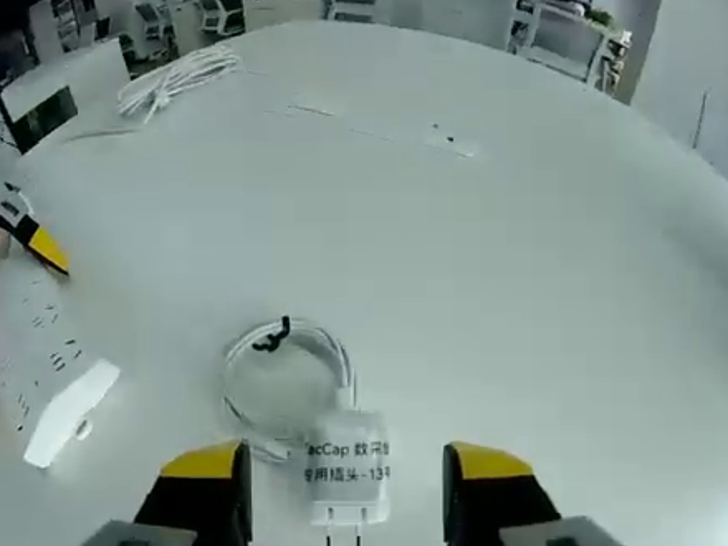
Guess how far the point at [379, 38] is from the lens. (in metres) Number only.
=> 0.664
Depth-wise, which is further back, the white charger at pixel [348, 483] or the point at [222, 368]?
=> point at [222, 368]
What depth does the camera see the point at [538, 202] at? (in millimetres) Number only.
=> 295
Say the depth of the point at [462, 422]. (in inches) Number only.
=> 6.7
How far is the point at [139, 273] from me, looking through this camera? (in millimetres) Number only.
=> 227
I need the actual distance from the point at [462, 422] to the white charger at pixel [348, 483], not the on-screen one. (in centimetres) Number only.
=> 7.8
